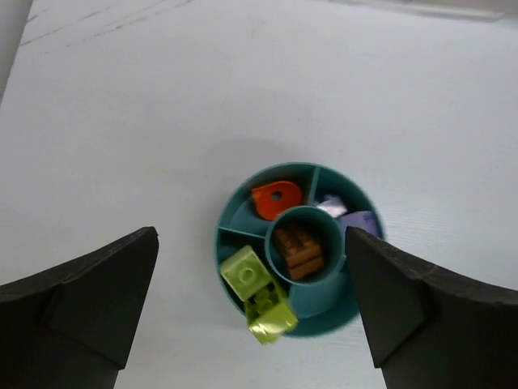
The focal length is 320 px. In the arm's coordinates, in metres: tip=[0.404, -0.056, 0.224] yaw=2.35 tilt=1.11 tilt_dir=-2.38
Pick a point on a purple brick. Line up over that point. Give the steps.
Purple brick: at (362, 219)
Spot straight below the gripper: (250, 249)
Gap right in the image ≈ 0.091 m
Gap up in the image ≈ 0.024 m
Image right, in the arm's axes = (cos(yaw), sin(yaw)) = (cos(2.35), sin(2.35)) = (-0.703, 0.711)
Image up, in the arm's axes = (-sin(yaw), cos(yaw)) = (-0.711, -0.703)
Move = gap right × image right + gap up × image up = 0.091 × (-0.703, 0.711) + 0.024 × (-0.711, -0.703) = (-0.081, 0.048) m
New position = tip + move = (0.404, -0.056) + (-0.081, 0.048) = (0.323, -0.008) m
Distance to move = √((-0.081)² + 0.048²) = 0.094 m
Already lined up (within 0.02 m)? 0.094 ≥ 0.02, so no
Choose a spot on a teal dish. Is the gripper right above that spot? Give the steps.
Teal dish: at (322, 299)
Spot straight below the gripper: (250, 249)
Gap right in the image ≈ 0.072 m
Gap up in the image ≈ -0.046 m
Image right, in the arm's axes = (cos(yaw), sin(yaw)) = (cos(2.35), sin(2.35)) = (-0.703, 0.711)
Image up, in the arm's axes = (-sin(yaw), cos(yaw)) = (-0.711, -0.703)
Move = gap right × image right + gap up × image up = 0.072 × (-0.703, 0.711) + (-0.046) × (-0.711, -0.703) = (-0.018, 0.084) m
New position = tip + move = (0.404, -0.056) + (-0.018, 0.084) = (0.386, 0.028) m
Distance to move = √((-0.018)² + 0.084²) = 0.086 m
Lined up (within 0.02 m)? 0.086 ≥ 0.02, so no
